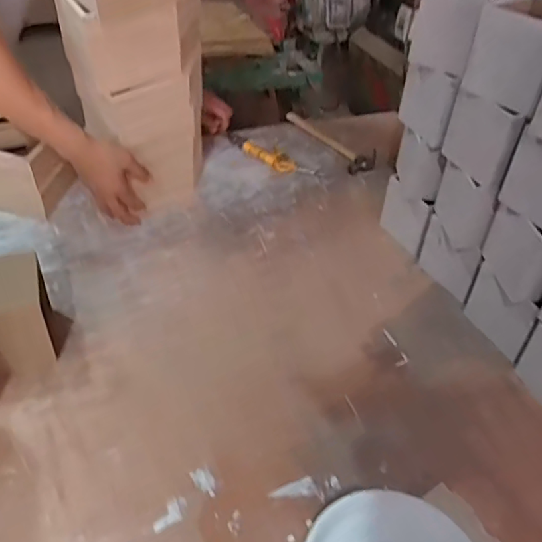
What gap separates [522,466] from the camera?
24.97 inches

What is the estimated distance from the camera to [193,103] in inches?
38.77

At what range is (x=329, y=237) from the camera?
1.00m

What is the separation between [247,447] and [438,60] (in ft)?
2.04

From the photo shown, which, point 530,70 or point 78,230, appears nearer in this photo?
point 530,70

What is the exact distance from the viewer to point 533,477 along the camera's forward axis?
2.041 ft

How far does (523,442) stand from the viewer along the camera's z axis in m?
0.67

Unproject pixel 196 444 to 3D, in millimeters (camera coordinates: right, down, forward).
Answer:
(-91, 213, 649)

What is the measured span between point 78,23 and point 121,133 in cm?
17.1

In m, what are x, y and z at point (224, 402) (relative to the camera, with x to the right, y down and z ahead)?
(-0.063, 0.176, 0.711)

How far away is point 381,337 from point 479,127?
0.33 meters

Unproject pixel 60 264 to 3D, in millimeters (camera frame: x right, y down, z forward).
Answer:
(-354, -11, 892)

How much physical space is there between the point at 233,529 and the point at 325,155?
2.876 ft

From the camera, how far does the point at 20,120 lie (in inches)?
31.30

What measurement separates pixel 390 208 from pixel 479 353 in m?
0.33

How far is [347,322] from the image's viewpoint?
0.85m

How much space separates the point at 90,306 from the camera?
822 mm

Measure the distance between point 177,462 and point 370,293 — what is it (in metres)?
0.44

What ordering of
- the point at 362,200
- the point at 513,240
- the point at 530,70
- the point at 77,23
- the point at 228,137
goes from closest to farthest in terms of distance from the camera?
the point at 530,70 < the point at 513,240 < the point at 77,23 < the point at 362,200 < the point at 228,137

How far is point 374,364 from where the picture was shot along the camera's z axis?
774 millimetres

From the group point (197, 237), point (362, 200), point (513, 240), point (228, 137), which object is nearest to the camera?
point (513, 240)

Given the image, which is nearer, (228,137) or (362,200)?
(362,200)

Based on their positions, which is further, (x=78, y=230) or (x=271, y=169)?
(x=271, y=169)
